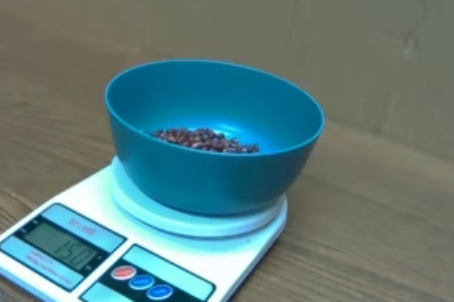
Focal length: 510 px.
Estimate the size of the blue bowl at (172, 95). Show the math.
Real size: about 13.5 cm
Edges: (111, 127), (312, 147)
Size in pixels = sqrt((312 - 111)^2 + (147 - 127)^2) = 202 px
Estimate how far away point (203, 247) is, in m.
0.35
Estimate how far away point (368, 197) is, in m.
0.50
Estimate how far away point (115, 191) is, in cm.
38.4
